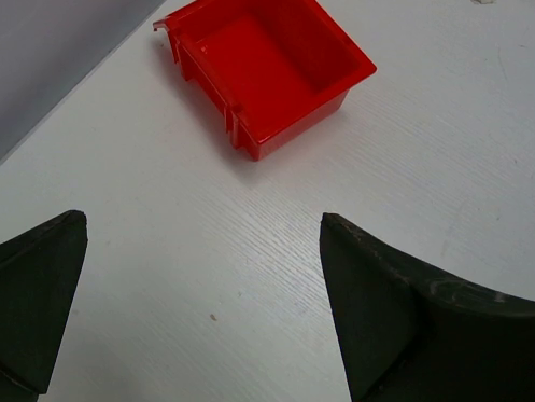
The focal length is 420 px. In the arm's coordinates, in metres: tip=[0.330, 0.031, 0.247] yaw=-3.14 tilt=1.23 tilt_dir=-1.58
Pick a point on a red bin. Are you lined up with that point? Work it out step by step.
Red bin: at (267, 52)
Going straight down, the gripper lands at: (206, 285)
Gap right in the image ≈ 0.060 m
Gap up in the image ≈ 0.233 m
Image right, in the arm's axes = (cos(yaw), sin(yaw)) = (cos(-3.14), sin(-3.14)) = (-1.000, -0.002)
Image up, in the arm's axes = (-sin(yaw), cos(yaw)) = (0.002, -1.000)
Move = gap right · image right + gap up · image up = 0.060 · (-1.000, -0.002) + 0.233 · (0.002, -1.000) = (-0.060, -0.233) m
New position = tip + move = (0.330, 0.031) + (-0.060, -0.233) = (0.270, -0.202) m
Distance to move = √((-0.060)² + (-0.233)²) = 0.241 m
Lined up (within 0.02 m)? 0.241 ≥ 0.02, so no
